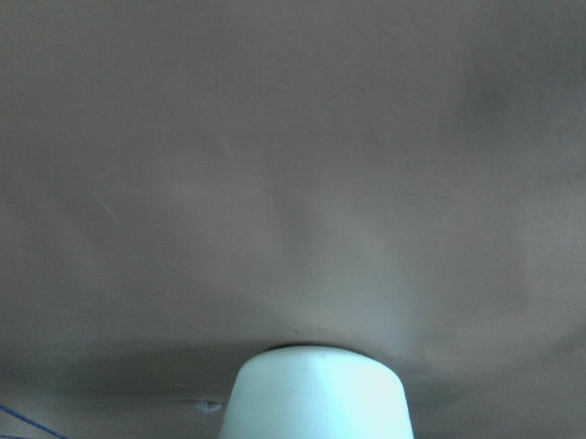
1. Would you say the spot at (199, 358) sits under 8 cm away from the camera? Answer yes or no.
No.
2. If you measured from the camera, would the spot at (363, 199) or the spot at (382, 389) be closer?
The spot at (363, 199) sits closer.
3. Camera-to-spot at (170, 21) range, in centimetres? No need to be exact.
I'd say 6 cm.
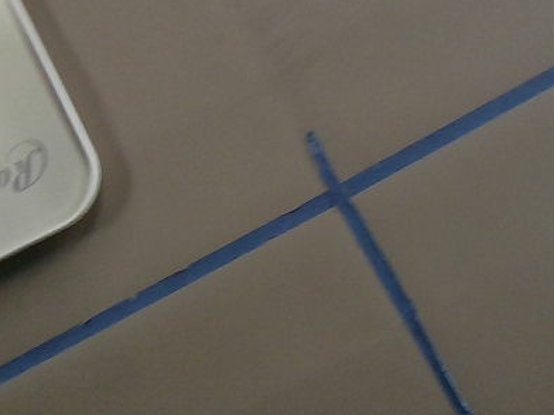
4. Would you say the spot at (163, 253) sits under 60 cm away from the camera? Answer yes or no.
Yes.
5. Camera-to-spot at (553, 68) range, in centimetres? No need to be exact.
I'd say 36 cm.
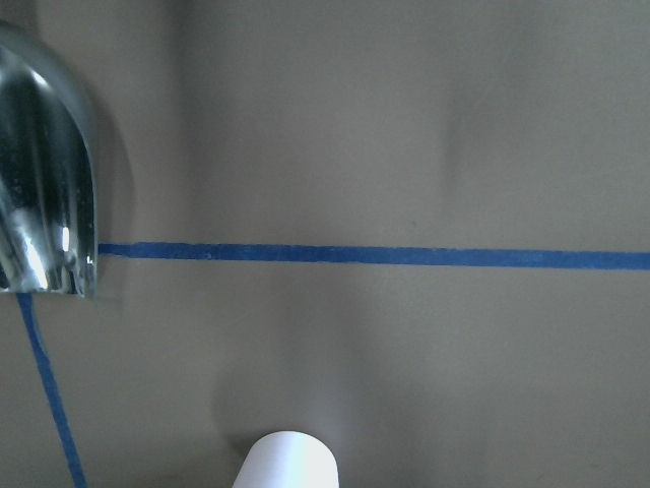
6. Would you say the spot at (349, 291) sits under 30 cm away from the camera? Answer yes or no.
Yes.
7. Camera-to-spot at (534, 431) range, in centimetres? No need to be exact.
I'd say 28 cm.
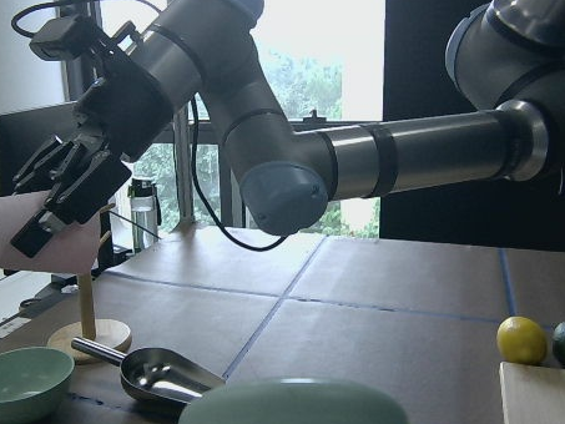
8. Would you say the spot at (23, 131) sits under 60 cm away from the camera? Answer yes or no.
No.
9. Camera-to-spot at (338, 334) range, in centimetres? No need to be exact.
I'd say 95 cm.
